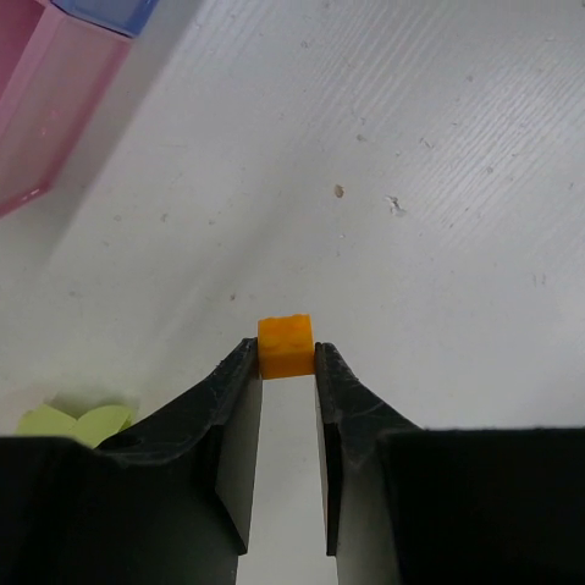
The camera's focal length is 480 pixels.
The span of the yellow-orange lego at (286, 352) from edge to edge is 1.5 cm.
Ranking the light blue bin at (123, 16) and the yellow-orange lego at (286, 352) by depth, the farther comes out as the light blue bin.
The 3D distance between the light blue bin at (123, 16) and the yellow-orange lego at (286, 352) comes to 12.5 cm.
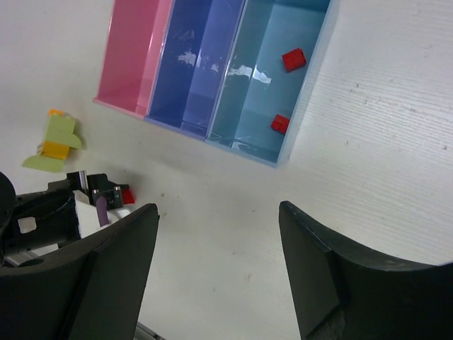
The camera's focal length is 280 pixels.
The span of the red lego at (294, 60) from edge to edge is 2.0 cm.
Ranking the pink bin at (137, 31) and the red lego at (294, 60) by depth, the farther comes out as the pink bin.
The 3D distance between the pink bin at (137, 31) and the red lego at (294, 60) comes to 19.4 cm.
